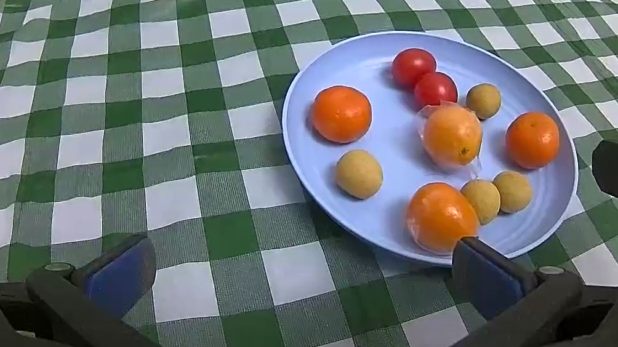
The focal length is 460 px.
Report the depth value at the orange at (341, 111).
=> 286 mm
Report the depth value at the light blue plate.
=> 346 mm
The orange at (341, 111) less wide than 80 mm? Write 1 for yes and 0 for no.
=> 1
